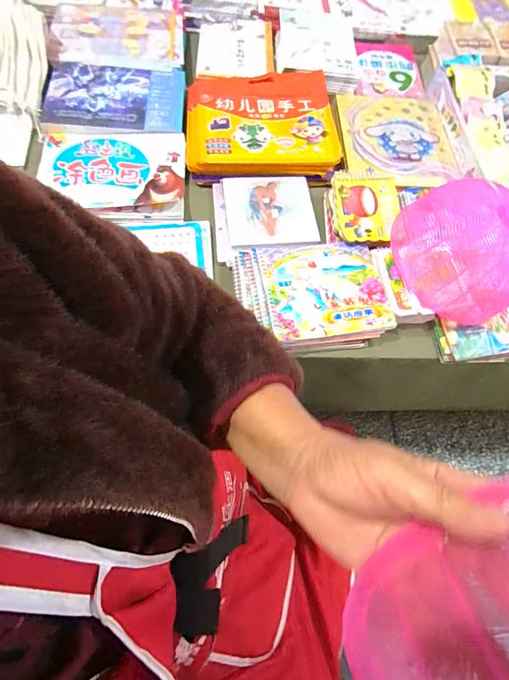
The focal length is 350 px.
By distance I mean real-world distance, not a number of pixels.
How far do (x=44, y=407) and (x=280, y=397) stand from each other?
0.572 feet

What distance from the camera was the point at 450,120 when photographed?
792mm

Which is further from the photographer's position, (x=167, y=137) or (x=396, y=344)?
(x=167, y=137)

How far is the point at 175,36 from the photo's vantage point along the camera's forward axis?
82.7 cm

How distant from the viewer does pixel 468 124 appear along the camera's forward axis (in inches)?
30.20

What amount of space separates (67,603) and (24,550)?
1.43 inches

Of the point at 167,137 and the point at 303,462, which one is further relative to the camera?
the point at 167,137

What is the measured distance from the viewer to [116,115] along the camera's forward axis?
739mm

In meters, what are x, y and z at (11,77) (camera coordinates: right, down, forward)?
(-0.537, -0.578, 0.777)

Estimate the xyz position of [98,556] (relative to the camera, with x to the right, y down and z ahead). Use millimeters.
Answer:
(-81, 113, 184)

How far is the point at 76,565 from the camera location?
17.5 centimetres

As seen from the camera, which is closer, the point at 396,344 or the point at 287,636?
the point at 287,636

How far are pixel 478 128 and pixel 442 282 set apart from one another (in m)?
0.444

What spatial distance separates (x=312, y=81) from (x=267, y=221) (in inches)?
15.34

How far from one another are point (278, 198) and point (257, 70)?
17.56 inches

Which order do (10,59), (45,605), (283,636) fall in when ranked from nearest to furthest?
1. (45,605)
2. (283,636)
3. (10,59)

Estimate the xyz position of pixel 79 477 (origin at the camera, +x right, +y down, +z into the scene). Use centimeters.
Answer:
(-6.5, 5.1, 13.0)

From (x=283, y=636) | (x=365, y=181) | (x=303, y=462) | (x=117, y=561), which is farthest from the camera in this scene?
(x=365, y=181)

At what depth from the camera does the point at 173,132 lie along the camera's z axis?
2.415ft

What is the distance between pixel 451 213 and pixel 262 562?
0.622 meters

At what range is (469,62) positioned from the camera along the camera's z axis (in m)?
0.843

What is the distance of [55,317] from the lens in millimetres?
153

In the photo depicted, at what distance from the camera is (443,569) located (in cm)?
17.7
